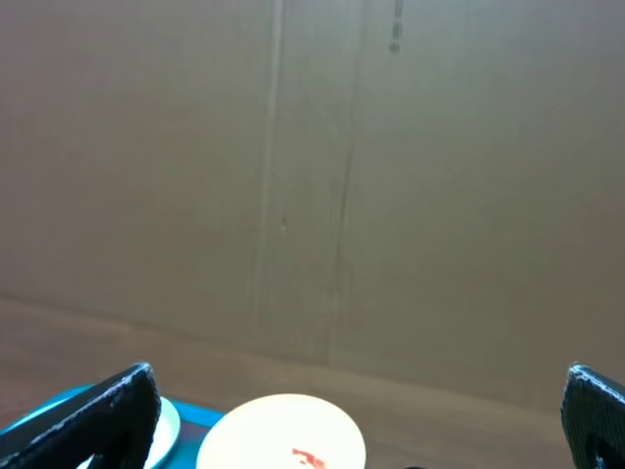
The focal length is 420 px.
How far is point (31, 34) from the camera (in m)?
0.77
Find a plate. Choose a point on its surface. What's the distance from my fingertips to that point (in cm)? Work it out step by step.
Where the fingertips would meet: at (357, 388), depth ≈ 9.5 cm
Plate: at (288, 431), depth ≈ 53.0 cm
Forward = object depth − fingertip depth = 53.0 − 9.5 = 43.5 cm
Right of the fingertips ≈ -8.8 cm
Down from the fingertips ≈ 21.6 cm
Straight-line distance = √(forward² + right² + down²) = √(43.5² + (-8.8)² + 21.6²) = 49.4 cm
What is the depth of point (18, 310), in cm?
81.6
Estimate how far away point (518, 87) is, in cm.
60.7
